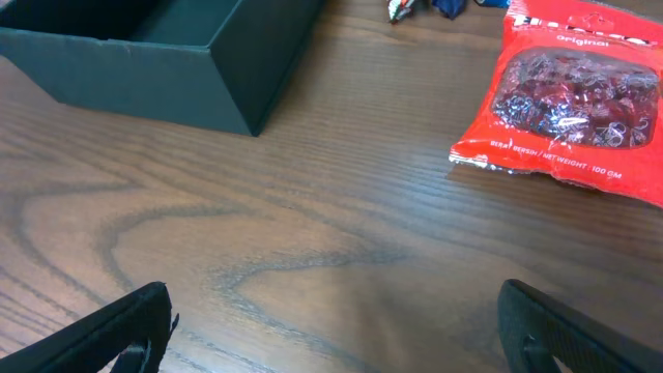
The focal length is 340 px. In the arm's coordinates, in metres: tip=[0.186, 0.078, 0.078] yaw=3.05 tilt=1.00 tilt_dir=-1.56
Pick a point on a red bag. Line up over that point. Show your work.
Red bag: at (567, 123)
Spot straight below the gripper: (355, 347)
Error right in the image ≈ 0.122 m
Error up in the image ≈ 0.105 m
Image right, in the arm's axes = (cos(yaw), sin(yaw)) = (cos(3.05), sin(3.05)) = (-0.996, 0.091)
Image up, in the arm's axes = (-sin(yaw), cos(yaw)) = (-0.091, -0.996)
Move = error right · image right + error up · image up = 0.122 · (-0.996, 0.091) + 0.105 · (-0.091, -0.996) = (-0.131, -0.093) m
New position = tip + move = (0.186, 0.078) + (-0.131, -0.093) = (0.055, -0.015) m
Length of the move = √((-0.131)² + (-0.093)²) = 0.161 m
Lined up before moving (within 0.02 m)? 0.161 ≥ 0.02, so no
